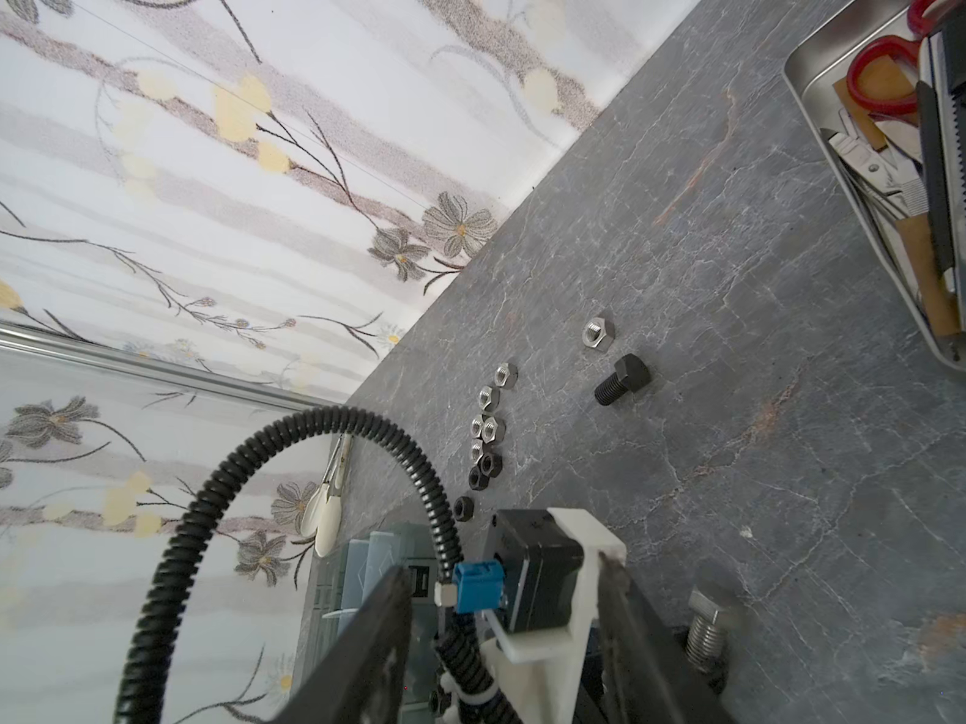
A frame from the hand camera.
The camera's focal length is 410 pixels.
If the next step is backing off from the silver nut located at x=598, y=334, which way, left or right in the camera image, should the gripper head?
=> left
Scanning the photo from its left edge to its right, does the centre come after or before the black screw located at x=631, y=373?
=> before
